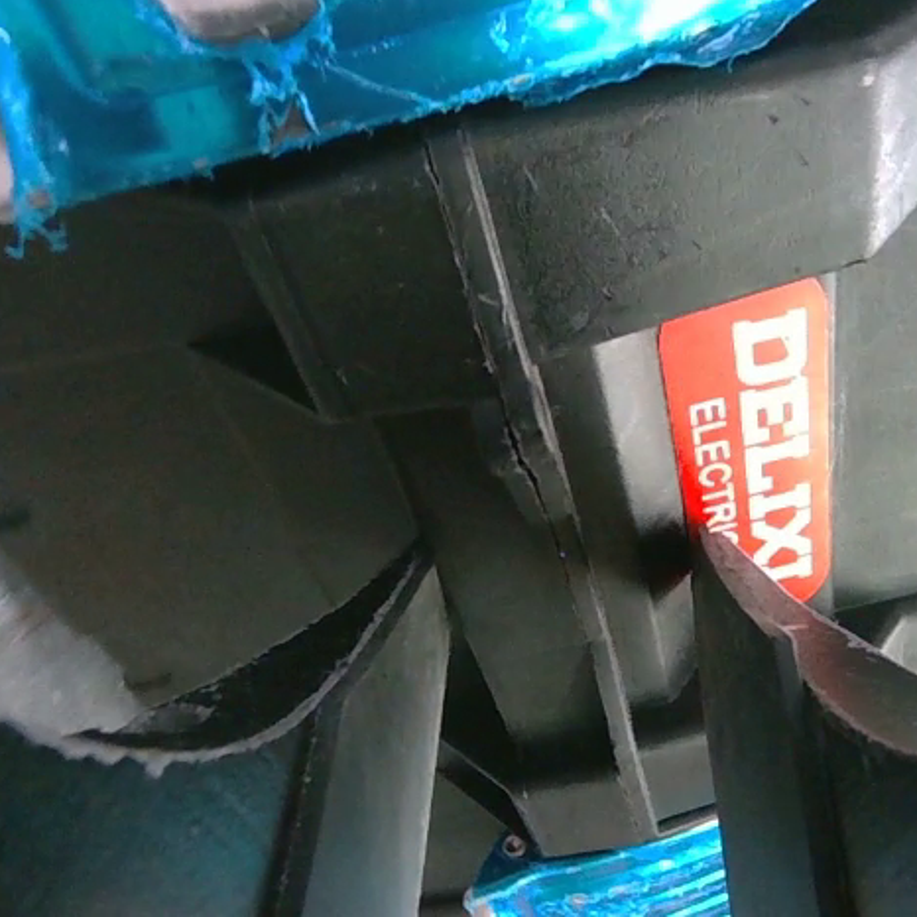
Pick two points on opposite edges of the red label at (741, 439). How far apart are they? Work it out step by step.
Real size ≈ 2.6 cm
Edges: (673, 439), (829, 439)
Size in the image = 829 - 673 = 156 px
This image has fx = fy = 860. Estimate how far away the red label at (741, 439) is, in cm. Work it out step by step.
Distance from the camera = focal length × real size / size in the image = 860 × 2.6 / 156 = 14.3 cm
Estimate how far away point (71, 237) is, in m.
0.107
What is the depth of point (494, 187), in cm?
9.5
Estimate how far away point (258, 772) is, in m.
0.060
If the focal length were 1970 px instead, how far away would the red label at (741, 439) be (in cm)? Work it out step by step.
Distance from the camera = focal length × real size / size in the image = 1970 × 2.6 / 156 = 32.8 cm
